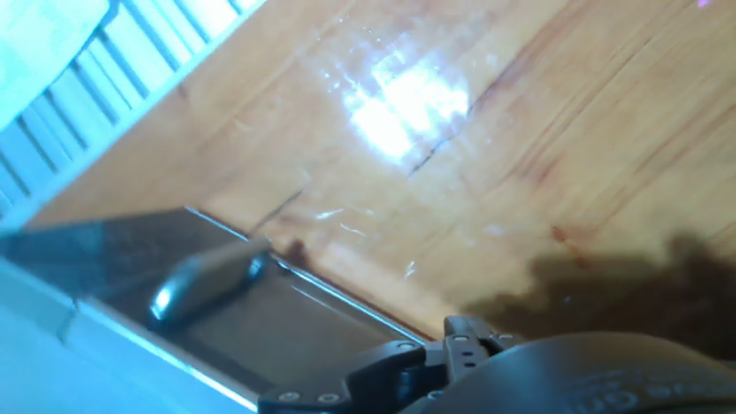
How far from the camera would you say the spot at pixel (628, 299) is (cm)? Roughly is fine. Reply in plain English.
49 cm from the camera.
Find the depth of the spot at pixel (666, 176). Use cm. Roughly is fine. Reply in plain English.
The camera is 48 cm from the spot at pixel (666, 176).
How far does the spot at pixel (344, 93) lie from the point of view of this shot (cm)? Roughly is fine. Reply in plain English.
About 51 cm from the camera.
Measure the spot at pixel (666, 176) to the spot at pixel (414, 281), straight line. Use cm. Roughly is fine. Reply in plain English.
It's about 25 cm.
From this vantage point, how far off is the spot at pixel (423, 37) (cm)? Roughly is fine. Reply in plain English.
Somewhere near 50 cm.
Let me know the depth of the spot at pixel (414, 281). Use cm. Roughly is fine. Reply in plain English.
Somewhere near 52 cm.
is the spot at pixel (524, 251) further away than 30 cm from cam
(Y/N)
Y
